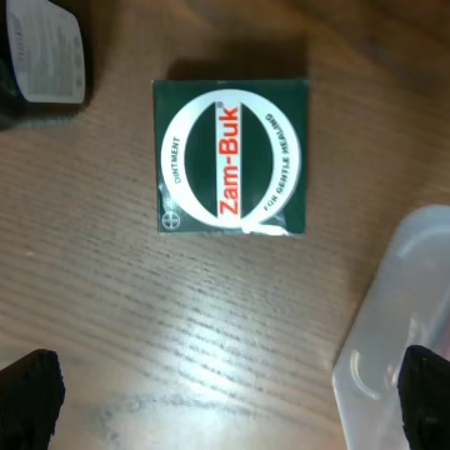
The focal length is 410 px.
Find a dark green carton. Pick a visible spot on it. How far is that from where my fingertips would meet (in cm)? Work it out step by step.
Where the fingertips would meet: pixel (217, 369), depth ≈ 9.5 cm
Dark green carton: pixel (230, 124), depth ≈ 15.8 cm
Ahead = object depth - fingertip depth = 15.8 - 9.5 = 6.3 cm
Right of the fingertips ≈ 0.4 cm
Down from the fingertips ≈ -7.3 cm
Straight-line distance = sqrt(ahead^2 + right^2 + down^2) = sqrt(6.3^2 + 0.4^2 + (-7.3)^2) = 9.7 cm
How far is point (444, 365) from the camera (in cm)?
8.0
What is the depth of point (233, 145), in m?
0.160
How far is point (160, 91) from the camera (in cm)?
15.8
